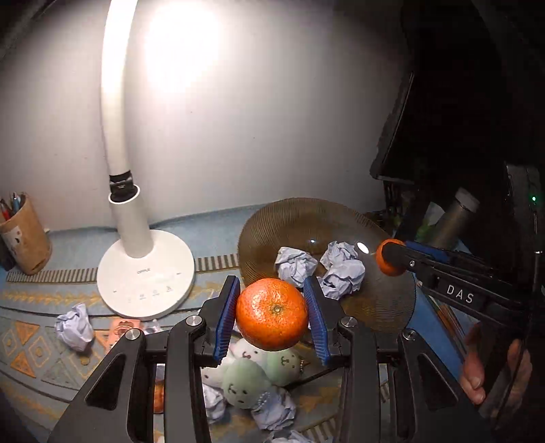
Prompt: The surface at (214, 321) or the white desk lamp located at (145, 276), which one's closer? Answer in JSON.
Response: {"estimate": "surface at (214, 321)"}

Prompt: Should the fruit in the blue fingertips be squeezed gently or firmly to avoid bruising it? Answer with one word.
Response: Gently

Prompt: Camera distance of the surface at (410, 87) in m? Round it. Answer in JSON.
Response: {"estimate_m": 0.19}

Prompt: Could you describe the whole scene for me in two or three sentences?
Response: A table covered with a patterned cloth stands against a pale wall, with a white lamp, a pen holder and a round brown bowl containing crumpled paper. In the foreground, a black gripper with blue fingertips holds an orange citrus fruit above more paper balls and a pale green speckled object. On the right, a person's hand is next to another black device, labelled DAS, with a second orange fruit at its tip.

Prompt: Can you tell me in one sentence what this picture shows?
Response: A gripper holds an orange citrus fruit above a cloth-covered table with crumpled paper, a brown bowl and a white lamp.

